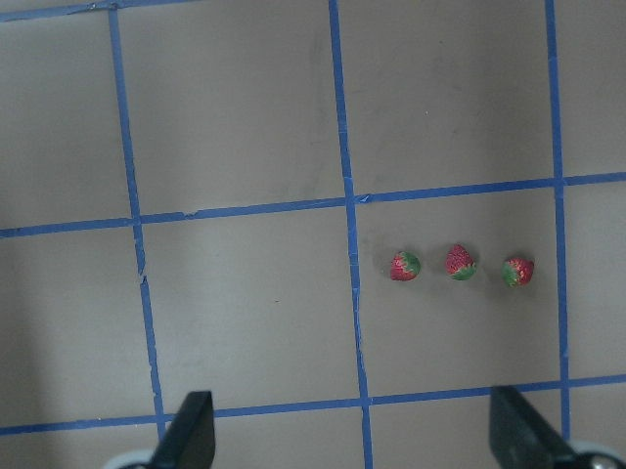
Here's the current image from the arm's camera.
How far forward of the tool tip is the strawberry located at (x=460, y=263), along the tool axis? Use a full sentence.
Counting only the direction the gripper points, the strawberry located at (x=460, y=263) is ahead of the jaw tips by 0.335 m.
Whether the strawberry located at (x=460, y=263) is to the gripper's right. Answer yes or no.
yes
